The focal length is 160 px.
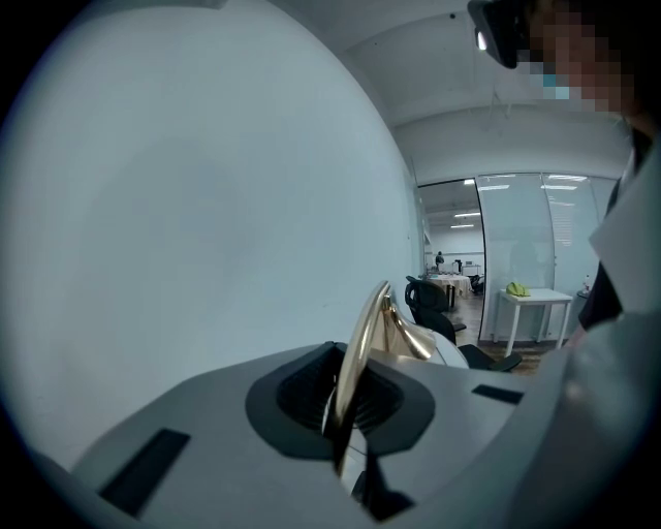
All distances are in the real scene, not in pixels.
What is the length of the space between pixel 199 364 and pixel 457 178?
111.78 inches

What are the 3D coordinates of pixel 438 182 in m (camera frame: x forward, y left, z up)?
(1.844, -1.536, 1.187)

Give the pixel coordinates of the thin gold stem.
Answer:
[364,331]

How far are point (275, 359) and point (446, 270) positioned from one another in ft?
17.000

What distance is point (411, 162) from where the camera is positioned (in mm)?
1995

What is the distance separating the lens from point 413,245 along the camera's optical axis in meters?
1.633

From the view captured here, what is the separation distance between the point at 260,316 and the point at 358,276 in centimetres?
39.0

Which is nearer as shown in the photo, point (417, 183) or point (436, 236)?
point (417, 183)

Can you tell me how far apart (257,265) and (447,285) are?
11.826 ft

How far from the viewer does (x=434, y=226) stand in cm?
497.3

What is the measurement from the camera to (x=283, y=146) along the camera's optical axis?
310 mm

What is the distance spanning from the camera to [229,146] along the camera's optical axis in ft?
0.704

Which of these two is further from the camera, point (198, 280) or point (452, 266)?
point (452, 266)

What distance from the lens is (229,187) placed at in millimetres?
226

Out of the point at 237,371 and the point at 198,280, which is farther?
the point at 198,280

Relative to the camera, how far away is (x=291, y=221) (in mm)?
339

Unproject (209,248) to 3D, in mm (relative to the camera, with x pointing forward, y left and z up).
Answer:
(205, 191, 25)

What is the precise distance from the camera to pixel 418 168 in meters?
1.957
